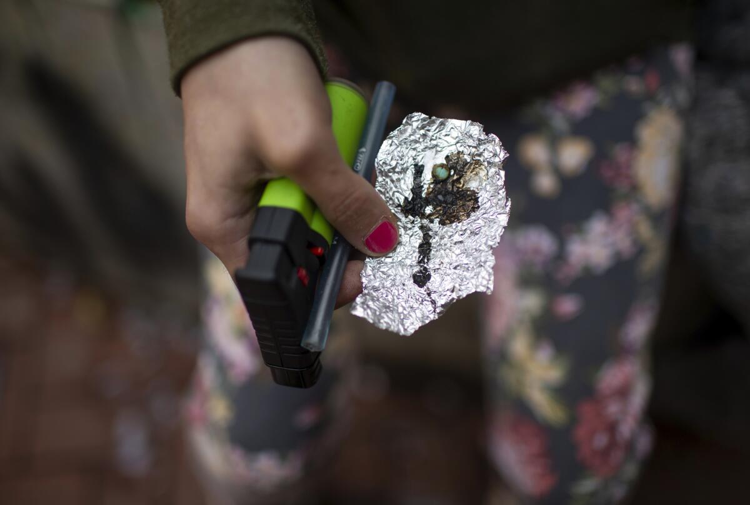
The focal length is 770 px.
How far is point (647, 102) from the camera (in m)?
0.447
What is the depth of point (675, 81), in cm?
44.7
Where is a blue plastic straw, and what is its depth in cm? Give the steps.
Position in the image: (340, 243)
Opposite edges: (310, 349), (387, 83)
Size in the image = sqrt((387 - 310)^2 + (349 - 83)^2) = 277 px
Physical size ≈ 11.8 cm
Distance = focal length * physical size / size in the image = 770 * 11.8 / 277 = 32.8 cm
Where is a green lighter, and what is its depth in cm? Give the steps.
Position in the image: (294, 254)
Opposite edges: (274, 380), (337, 80)
Size in the image = sqrt((337 - 274)^2 + (380 - 80)^2) = 307 px
Physical size ≈ 12.2 cm
Distance = focal length * physical size / size in the image = 770 * 12.2 / 307 = 30.6 cm
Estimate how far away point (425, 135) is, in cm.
33.1
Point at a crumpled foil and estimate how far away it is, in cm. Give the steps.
Position in the image: (435, 220)
Opposite edges: (405, 333), (462, 122)
Size in the image = sqrt((462 - 405)^2 + (333 - 122)^2) = 219 px
Physical size ≈ 9.6 cm
Distance = focal length * physical size / size in the image = 770 * 9.6 / 219 = 33.8 cm
